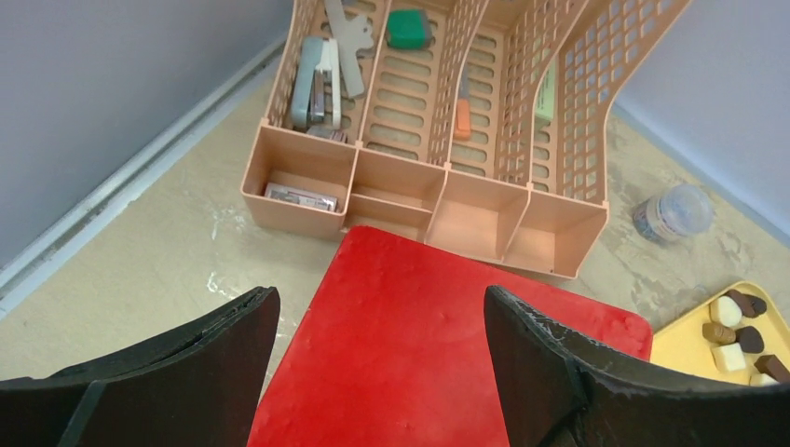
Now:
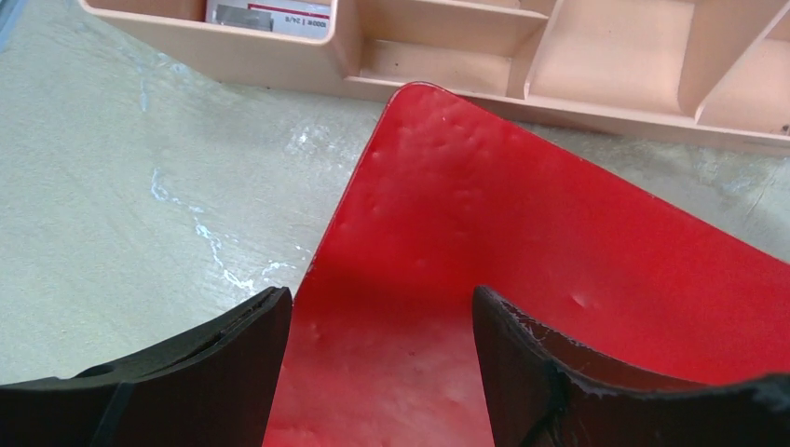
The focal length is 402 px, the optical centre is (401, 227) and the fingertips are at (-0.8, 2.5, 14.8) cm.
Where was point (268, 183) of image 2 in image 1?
[281, 283]
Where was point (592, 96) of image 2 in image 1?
[456, 248]
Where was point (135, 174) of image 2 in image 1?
[198, 274]
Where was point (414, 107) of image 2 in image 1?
[362, 236]
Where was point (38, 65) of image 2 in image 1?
[155, 210]
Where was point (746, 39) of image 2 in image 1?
[513, 227]
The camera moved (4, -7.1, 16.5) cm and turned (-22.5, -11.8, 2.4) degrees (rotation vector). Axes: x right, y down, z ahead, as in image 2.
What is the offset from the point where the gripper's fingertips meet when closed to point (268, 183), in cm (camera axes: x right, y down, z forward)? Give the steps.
In image 1: (281, 283)
Lens distortion: small
Without the rotation = (281, 283) rotated by (22.5, 11.8, -2.4) degrees = (366, 126)
Disparity in x = 366 − 268 = 98 px
Pixels from centre = 366 − 401 = -35 px
Depth = (focal length × move right − pixels from centre × move ahead) / disparity = (402 × 4 − (-35) × 16.5) / 98 = (1608 − (-577.5)) / 98 = 2185.5 / 98 = 22.3 cm
Right of the camera = (x − centre x) × depth / focal length = (268 − 401) × 22.3 / 402 = -7.4 cm
Down from the camera = (y − centre y) × depth / focal length = (183 − 227) × 22.3 / 402 = -2.4 cm
From the fingertips = (right, down, depth) − fingertips = (-7.4, -2.4, 22.3) − (-0.8, 2.5, 14.8) = (-6.6, -4.9, 7.5) cm
Would the fingertips close on that exact spot? no
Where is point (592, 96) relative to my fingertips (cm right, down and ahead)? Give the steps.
In image 1: (456, 248)
Lens distortion: small
Without the rotation = (456, 248) rotated by (22.5, 11.8, -2.4) degrees = (549, 76)
Disparity in x = 549 − 592 = -43 px
Pixels from centre = 549 − 401 = 148 px
Depth = (focal length × move right − pixels from centre × move ahead) / disparity = (402 × 4 − 148 × 16.5) / (-43) = (1608 − 2442) / (-43) = -834 / (-43) = 19.4 cm
Right of the camera ≈ 9.3 cm
Down from the camera ≈ -6.4 cm
From the fingertips = (right, down, depth) − fingertips = (9.3, -6.4, 19.4) − (-0.8, 2.5, 14.8) = (10.1, -8.9, 4.6) cm
Would the fingertips close on that exact spot? no
